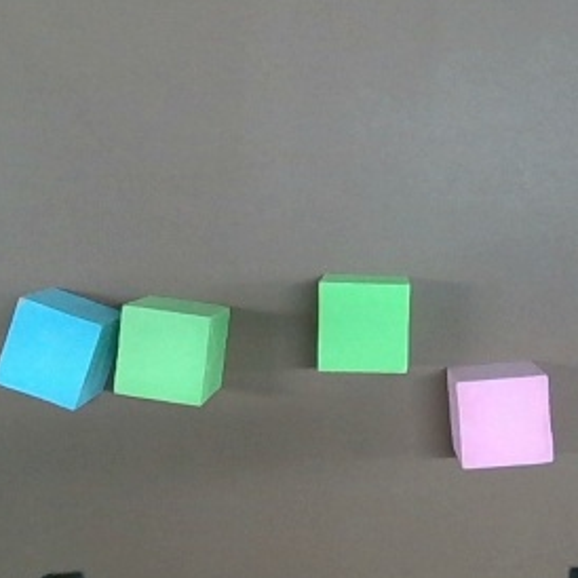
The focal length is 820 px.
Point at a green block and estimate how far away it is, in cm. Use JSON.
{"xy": [171, 338], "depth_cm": 53.6}
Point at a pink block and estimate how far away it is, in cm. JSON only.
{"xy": [498, 401], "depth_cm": 54.5}
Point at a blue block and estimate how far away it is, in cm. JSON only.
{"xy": [58, 353], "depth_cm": 53.9}
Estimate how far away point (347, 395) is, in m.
0.604
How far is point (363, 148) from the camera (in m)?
0.587
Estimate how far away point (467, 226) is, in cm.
59.3
